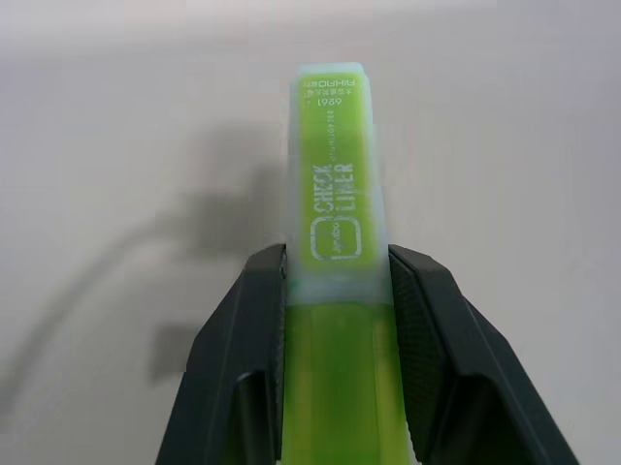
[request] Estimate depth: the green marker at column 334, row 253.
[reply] 3.6 inches.
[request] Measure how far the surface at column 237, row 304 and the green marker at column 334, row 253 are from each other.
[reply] 1.1 inches.
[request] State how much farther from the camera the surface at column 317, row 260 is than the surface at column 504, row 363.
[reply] 1.1 inches.
